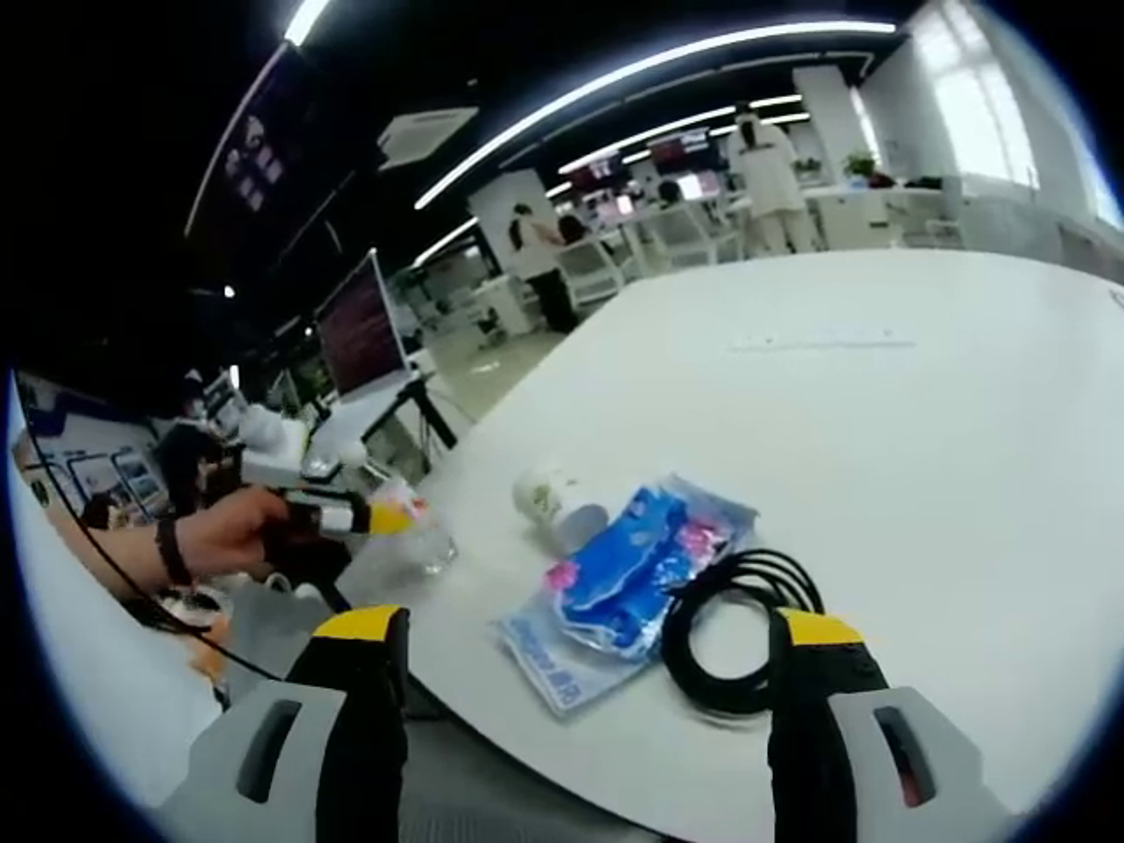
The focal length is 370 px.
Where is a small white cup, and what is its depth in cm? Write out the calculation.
Location: (548, 492)
Endpoints: (539, 525), (580, 484)
Size in the image = sqrt((580 - 539)^2 + (525 - 484)^2) = 58 px
True size: about 5.5 cm
Distance = focal length * true size / size in the image = 370 * 5.5 / 58 = 35.1 cm
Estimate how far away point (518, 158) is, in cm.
376.4
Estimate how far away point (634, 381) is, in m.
0.58
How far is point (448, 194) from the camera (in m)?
3.90
